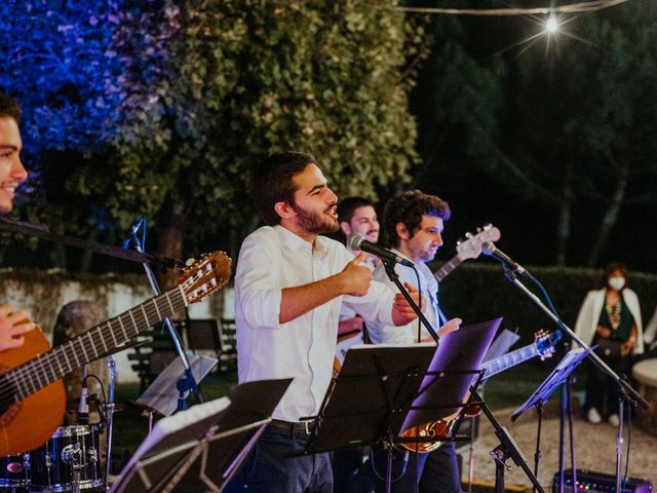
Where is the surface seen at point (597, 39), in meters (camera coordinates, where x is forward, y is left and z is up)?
(22.72, -6.44, 4.94)

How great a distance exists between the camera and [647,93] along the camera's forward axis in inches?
892

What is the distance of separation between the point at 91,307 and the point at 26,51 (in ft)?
13.6

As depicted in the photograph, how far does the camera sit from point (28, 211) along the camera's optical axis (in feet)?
45.6

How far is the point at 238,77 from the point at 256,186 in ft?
27.8

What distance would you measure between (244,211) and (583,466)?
648cm

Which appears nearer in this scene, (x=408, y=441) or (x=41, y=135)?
(x=408, y=441)

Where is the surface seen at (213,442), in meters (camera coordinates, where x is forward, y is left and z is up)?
(3.67, 0.45, -0.76)

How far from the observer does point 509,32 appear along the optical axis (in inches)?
1031

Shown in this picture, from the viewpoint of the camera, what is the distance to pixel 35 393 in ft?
13.8

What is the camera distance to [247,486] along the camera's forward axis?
14.9 feet

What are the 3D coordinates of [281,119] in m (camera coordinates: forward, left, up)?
(13.17, 0.65, 1.76)

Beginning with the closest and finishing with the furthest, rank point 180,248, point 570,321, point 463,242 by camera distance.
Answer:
point 463,242 < point 180,248 < point 570,321

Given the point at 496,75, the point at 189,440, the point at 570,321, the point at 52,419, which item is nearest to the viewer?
the point at 189,440

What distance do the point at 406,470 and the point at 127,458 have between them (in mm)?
2598

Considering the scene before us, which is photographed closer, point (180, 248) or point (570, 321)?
point (180, 248)

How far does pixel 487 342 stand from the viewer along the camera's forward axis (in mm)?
4840

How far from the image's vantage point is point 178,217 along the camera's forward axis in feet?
49.2

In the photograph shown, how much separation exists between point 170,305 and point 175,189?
9.92 meters

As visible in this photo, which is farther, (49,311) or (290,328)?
(49,311)

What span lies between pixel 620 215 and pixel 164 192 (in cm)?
1708

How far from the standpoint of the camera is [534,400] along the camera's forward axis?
6125mm

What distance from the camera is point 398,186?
26.3 m
